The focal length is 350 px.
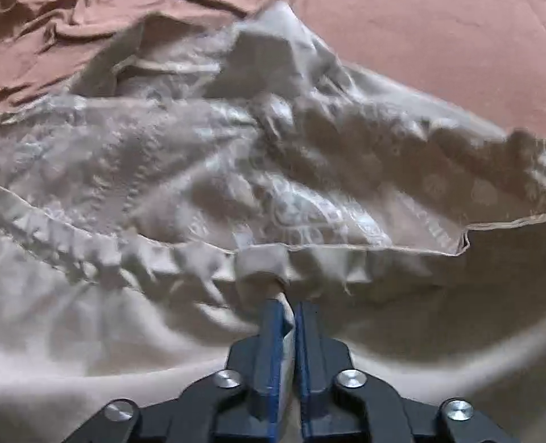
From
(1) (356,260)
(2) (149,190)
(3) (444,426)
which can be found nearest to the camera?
(3) (444,426)

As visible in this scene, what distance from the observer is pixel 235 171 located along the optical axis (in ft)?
0.617

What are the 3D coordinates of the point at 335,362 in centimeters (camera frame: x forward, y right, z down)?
(8.9, 1.7, 3.8)

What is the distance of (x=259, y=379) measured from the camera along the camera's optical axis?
0.267 feet

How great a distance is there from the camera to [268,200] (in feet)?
0.578

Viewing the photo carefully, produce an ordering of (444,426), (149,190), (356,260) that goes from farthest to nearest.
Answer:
(149,190) → (356,260) → (444,426)

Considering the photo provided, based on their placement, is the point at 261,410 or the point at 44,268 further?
the point at 44,268

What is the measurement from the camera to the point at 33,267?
17.5 cm

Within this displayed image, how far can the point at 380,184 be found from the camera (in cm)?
17.2

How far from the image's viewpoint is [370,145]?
17.8 centimetres

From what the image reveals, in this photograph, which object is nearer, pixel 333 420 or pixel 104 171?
pixel 333 420

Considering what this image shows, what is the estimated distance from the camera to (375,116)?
177 millimetres

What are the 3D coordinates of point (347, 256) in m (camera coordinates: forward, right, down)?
(0.139, 0.030, 0.014)

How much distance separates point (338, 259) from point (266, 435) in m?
0.083

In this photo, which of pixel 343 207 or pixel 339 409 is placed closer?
pixel 339 409

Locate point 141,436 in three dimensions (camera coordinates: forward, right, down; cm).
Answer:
(6.4, -2.9, 4.7)

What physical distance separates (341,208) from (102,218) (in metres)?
0.133

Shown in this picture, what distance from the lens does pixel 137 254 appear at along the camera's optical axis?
6.56 inches

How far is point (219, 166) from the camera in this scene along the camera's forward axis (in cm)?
19.1

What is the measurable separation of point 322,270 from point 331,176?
2.33 inches

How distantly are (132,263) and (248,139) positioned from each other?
91 millimetres

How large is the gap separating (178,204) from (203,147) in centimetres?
3.7

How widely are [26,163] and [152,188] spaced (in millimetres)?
120
